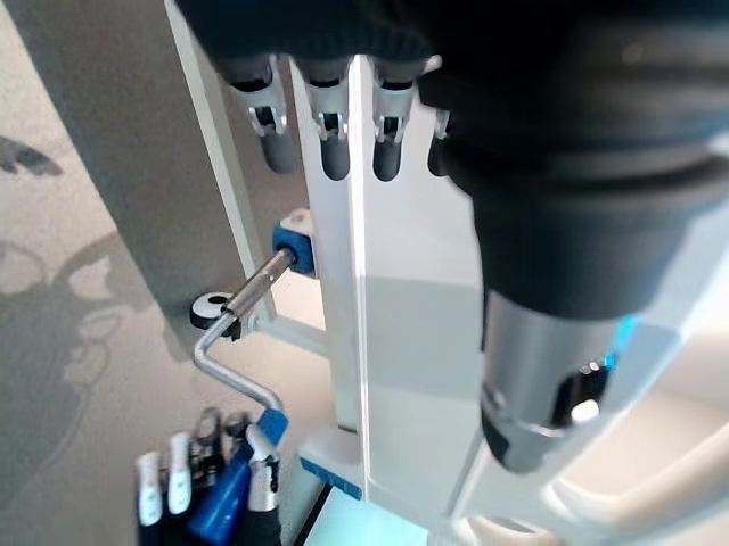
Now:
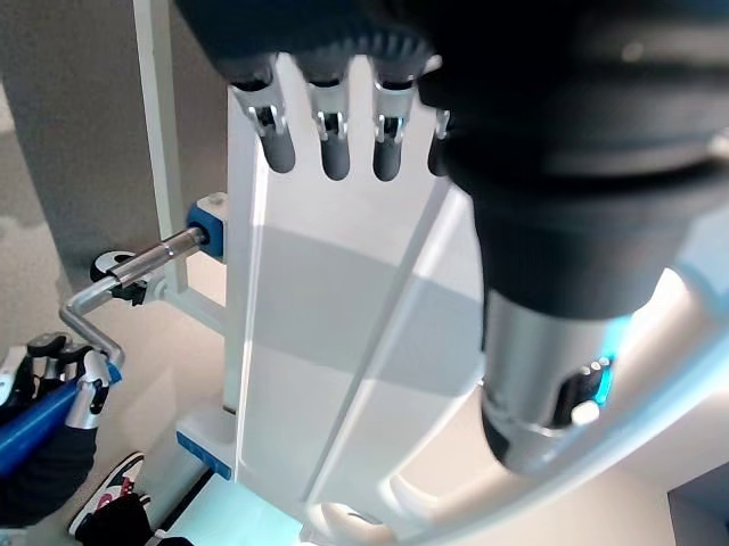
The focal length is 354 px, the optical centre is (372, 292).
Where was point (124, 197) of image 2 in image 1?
[204, 242]
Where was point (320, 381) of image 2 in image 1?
[452, 384]
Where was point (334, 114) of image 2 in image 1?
on the gripper
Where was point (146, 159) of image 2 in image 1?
[215, 202]
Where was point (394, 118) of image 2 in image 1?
on the gripper
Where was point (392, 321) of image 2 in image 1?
hidden
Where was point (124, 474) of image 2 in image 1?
hidden
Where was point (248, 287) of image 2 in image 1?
[355, 296]
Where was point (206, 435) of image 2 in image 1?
[329, 456]
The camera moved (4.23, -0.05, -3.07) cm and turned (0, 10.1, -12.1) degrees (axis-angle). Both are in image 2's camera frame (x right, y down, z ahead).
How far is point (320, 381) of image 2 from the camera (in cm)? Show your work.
Same point in image 1: (452, 384)
Lens distortion: small
Corrected for the turn = (452, 384) rotated by (0, -10.1, 12.1) degrees = (368, 390)
Parallax in x = 368 - 320 = 48 px
Pixels from centre = 368 - 372 = -4 px
Depth = (focal length * move right - pixels from centre * move ahead) / parallax = (354 * 4.23 - (-4) * (-3.07)) / 48 = (1497.42 - 12.28) / 48 = 1485.14 / 48 = 30.9 cm
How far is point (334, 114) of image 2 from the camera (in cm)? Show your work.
Same point in image 1: it moves with the camera, so can't triangulate
Depth by eye ~ 15.8 cm
